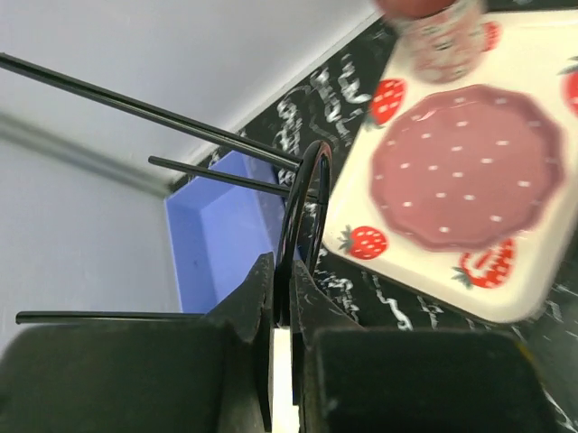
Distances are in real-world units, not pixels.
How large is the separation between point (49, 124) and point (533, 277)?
660mm

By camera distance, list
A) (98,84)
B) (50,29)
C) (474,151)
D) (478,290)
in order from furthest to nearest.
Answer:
(98,84) > (50,29) > (474,151) > (478,290)

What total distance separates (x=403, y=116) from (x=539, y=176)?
16.5 cm

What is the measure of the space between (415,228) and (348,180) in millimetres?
113

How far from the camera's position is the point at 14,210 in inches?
17.68

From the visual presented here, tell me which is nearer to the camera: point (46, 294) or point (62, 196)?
point (46, 294)

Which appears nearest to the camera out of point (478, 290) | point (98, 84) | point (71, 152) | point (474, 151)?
point (478, 290)

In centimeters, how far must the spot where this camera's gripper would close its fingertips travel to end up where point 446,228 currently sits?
29.4

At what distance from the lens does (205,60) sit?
0.524m

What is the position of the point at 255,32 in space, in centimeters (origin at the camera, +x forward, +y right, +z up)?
(51.1, -5.1, 27.5)

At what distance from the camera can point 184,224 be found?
1.881ft

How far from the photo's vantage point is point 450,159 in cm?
40.3

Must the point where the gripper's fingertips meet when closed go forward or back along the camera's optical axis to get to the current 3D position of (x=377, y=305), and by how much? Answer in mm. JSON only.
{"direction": "forward", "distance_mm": 270}

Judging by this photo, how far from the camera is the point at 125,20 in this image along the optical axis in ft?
1.444

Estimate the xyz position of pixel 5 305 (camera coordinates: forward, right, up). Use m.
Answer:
(0.388, -0.317, -0.095)

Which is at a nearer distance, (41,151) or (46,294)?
(46,294)

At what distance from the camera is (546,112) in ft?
1.215

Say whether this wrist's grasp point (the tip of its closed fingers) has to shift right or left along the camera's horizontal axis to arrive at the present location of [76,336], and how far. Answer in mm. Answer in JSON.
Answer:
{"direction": "left", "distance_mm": 18}

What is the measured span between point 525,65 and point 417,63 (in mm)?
116

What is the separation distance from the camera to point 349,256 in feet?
1.431

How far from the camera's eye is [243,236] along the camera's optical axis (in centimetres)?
55.4

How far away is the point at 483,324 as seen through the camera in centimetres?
34.5

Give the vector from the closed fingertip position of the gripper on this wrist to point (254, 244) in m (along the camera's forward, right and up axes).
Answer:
(0.390, -0.053, -0.018)

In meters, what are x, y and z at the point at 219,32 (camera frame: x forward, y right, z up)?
(0.494, -0.099, 0.266)

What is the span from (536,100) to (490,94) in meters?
0.046

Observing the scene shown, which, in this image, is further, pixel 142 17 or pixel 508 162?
pixel 142 17

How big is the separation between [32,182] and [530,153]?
0.623 meters
